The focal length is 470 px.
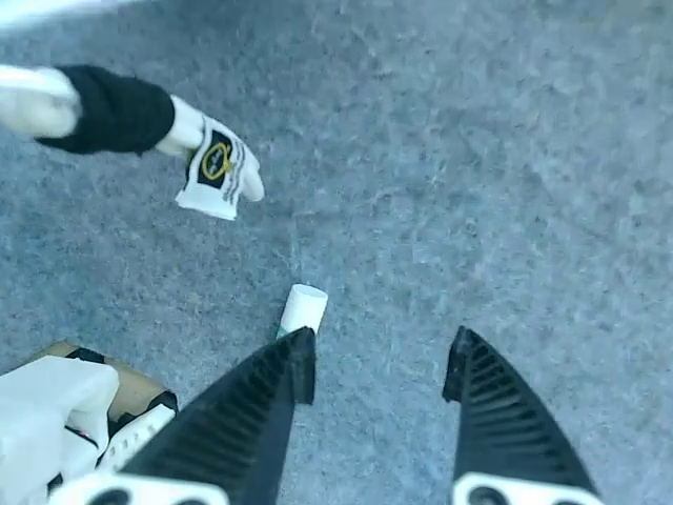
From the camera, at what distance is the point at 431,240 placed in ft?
0.81

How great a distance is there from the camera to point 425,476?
261mm

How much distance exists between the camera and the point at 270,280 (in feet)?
0.85

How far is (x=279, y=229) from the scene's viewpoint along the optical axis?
0.837 ft

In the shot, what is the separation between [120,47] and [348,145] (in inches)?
5.10

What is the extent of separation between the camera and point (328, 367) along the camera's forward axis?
261mm

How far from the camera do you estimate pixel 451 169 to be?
9.58 inches

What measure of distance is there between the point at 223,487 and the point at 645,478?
258 millimetres

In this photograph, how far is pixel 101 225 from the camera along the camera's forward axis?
0.26 m

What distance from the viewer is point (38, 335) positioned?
0.28 meters

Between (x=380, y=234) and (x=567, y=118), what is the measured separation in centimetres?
10.9

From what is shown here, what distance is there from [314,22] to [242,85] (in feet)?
0.16

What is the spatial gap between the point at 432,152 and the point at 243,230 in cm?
10.9

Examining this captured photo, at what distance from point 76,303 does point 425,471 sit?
0.22 metres

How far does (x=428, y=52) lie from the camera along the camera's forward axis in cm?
23.9

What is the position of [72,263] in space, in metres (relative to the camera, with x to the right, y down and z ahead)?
(-0.156, 0.006, 0.268)

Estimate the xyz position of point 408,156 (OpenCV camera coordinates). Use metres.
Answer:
(0.030, -0.050, 0.245)

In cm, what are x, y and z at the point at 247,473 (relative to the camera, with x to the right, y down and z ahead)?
(-1.8, 3.8, 8.2)
